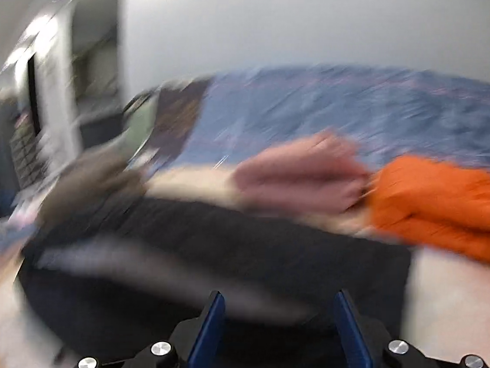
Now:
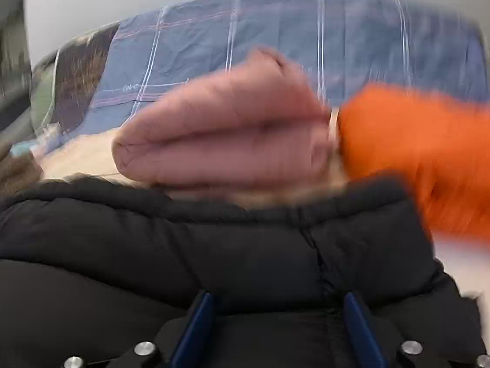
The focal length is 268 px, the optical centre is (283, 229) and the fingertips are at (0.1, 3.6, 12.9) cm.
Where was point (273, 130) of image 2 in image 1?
[328, 182]
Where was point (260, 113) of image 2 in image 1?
[318, 172]
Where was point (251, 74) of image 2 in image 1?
[314, 147]
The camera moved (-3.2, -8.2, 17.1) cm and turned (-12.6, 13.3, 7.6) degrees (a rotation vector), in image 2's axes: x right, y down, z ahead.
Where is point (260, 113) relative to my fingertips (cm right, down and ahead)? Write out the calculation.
Match in image 1: (318, 172)
Lens distortion: too large to triangulate
Depth by eye ~ 22.7 cm
Right of the camera ~ -2.1 cm
Down from the camera ~ -10.6 cm
From the fingertips = (right, down, depth) - fingertips = (-2.1, -10.6, 22.7) - (0.1, 3.6, 12.9) = (-2.2, -14.2, 9.8) cm
Between the fingers? no
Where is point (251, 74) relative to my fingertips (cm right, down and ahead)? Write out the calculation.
Match in image 1: (314, 147)
Lens distortion: too large to triangulate
Depth by eye ~ 19.7 cm
Right of the camera ~ -2.7 cm
Down from the camera ~ -13.1 cm
From the fingertips = (right, down, depth) - fingertips = (-2.7, -13.1, 19.7) - (0.1, 3.6, 12.9) = (-2.8, -16.7, 6.8) cm
Between the fingers? no
